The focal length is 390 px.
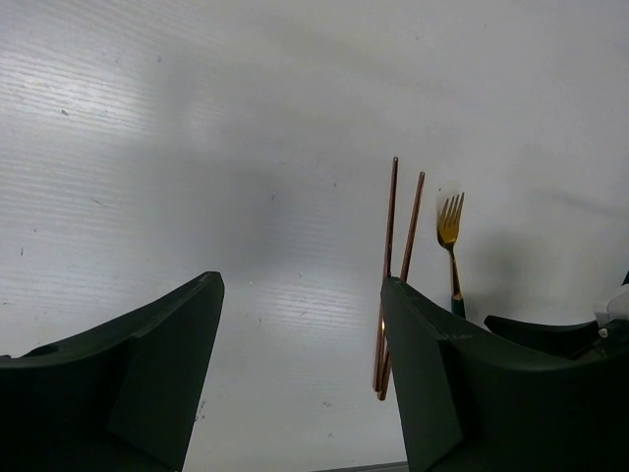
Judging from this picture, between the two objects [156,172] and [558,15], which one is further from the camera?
[558,15]

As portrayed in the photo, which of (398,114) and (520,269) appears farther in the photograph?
(520,269)

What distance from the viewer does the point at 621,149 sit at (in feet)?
1.328

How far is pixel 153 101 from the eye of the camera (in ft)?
0.794

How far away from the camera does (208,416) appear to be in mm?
328

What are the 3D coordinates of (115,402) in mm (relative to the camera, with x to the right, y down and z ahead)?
(-37, 31, 72)

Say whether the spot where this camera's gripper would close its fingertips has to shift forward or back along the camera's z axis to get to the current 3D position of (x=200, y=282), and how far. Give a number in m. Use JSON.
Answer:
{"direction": "back", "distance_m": 0.018}

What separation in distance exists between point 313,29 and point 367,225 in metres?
0.152

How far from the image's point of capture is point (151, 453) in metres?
0.089

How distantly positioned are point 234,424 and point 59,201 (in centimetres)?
23.0

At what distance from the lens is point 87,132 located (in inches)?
9.23

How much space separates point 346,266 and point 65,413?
0.279 metres

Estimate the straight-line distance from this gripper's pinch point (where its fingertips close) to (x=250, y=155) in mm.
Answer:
150

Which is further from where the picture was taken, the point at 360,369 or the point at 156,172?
the point at 360,369

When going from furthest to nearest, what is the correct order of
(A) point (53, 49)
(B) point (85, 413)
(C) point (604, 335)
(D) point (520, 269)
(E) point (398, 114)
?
(D) point (520, 269) → (E) point (398, 114) → (C) point (604, 335) → (A) point (53, 49) → (B) point (85, 413)

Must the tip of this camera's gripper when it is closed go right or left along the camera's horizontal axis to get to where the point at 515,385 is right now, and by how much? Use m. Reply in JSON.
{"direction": "right", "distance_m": 0.033}

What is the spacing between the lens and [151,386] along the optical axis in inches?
3.47

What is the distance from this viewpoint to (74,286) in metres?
0.258

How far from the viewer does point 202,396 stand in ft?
1.049

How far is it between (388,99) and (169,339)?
256 millimetres

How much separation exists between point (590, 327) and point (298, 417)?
25.9 cm

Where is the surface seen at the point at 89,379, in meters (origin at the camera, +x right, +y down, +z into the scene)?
(-0.037, 0.023, 0.064)

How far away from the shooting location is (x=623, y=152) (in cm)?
40.7

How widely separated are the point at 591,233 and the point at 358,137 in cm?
31.5

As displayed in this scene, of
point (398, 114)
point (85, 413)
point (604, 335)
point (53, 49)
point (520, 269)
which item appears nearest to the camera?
point (85, 413)

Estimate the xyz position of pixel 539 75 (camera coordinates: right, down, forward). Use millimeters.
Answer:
(199, -145, 338)

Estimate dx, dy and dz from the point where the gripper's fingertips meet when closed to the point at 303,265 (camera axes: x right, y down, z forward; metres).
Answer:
(-0.003, 0.004, 0.165)
